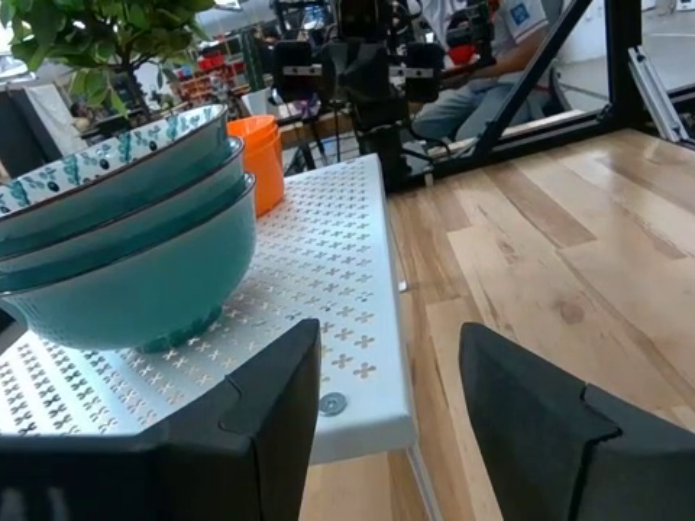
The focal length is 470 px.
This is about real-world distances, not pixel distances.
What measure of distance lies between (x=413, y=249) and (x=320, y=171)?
6.76 inches

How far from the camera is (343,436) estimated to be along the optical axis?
14.4 cm

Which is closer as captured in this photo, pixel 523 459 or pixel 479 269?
pixel 523 459

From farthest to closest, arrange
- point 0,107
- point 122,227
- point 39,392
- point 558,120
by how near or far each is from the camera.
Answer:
point 0,107 → point 558,120 → point 39,392 → point 122,227

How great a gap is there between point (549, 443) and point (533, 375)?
12mm

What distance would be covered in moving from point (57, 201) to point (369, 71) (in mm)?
414

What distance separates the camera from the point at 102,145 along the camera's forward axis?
26.0cm

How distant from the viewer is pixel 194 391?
172mm

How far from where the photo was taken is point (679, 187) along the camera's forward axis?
0.50 meters

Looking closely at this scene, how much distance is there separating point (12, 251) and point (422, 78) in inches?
18.20

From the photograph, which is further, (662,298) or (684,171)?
(684,171)

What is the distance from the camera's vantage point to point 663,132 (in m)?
0.69

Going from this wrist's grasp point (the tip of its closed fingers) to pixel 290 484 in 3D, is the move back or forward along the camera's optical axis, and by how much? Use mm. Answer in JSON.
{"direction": "back", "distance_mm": 34}

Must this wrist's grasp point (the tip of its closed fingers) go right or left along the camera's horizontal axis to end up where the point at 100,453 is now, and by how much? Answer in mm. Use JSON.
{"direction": "left", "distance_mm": 30}

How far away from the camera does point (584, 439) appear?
0.06 meters

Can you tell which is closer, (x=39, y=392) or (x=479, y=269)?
(x=39, y=392)

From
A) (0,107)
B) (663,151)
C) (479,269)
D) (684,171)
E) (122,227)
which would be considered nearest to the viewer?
(122,227)

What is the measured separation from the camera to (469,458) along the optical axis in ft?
0.91

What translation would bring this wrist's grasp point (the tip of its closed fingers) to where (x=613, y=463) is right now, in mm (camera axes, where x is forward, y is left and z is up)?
(-55, -19, -4)

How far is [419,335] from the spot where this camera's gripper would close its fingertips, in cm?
29.9

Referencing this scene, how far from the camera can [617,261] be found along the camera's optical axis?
409 millimetres

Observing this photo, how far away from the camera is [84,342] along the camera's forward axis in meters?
0.19

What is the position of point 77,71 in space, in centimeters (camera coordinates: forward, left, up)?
(55.6, 31.8, 22.2)

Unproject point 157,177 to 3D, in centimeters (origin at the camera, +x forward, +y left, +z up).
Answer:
(16.8, 6.8, 3.0)

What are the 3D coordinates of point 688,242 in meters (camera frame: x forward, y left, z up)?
(0.404, -0.301, 0.016)

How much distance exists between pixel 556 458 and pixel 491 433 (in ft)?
0.07

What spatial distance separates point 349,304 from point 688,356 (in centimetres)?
24.4
